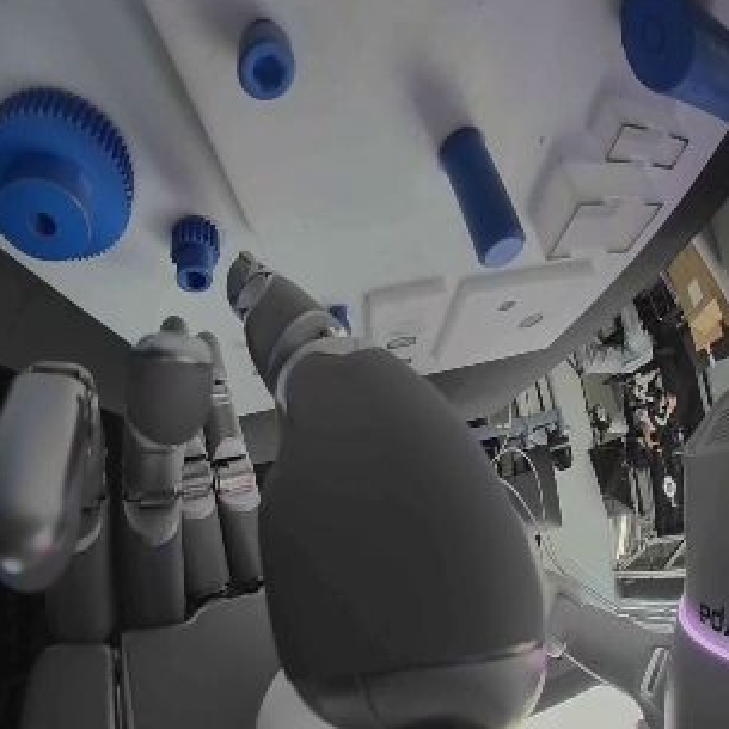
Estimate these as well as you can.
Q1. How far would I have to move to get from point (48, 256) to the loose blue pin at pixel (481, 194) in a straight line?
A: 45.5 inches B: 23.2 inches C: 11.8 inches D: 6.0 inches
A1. D

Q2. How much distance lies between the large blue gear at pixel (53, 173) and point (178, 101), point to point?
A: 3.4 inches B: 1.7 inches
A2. B

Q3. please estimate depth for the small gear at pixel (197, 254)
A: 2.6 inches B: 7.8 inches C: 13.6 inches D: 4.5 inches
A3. D

